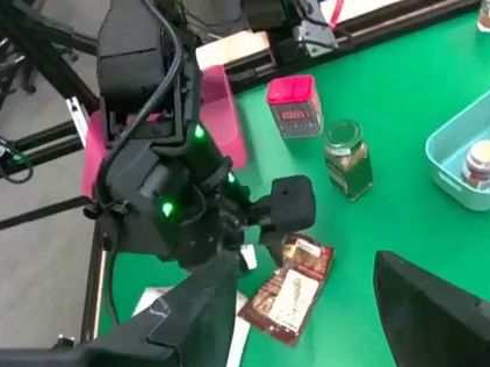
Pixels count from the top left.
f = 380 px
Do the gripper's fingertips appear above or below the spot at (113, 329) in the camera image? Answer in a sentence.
In the camera image, the gripper's fingertips are above the spot at (113, 329).

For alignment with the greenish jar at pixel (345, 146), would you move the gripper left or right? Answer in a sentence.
To bring the tool in line with the greenish jar at pixel (345, 146), nudge it right.

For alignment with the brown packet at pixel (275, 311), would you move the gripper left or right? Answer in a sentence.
To bring the tool in line with the brown packet at pixel (275, 311), nudge it left.

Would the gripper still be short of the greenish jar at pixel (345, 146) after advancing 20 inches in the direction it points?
nope

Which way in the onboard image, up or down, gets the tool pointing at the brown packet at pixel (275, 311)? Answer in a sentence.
To be aimed dead at the brown packet at pixel (275, 311), I should move in my camera view down.

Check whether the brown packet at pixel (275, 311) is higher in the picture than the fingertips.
Nope.

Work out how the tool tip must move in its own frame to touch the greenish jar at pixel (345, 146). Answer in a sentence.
The gripper should go 2.5 inches right, 1.1 inches down and 12.5 inches forward.

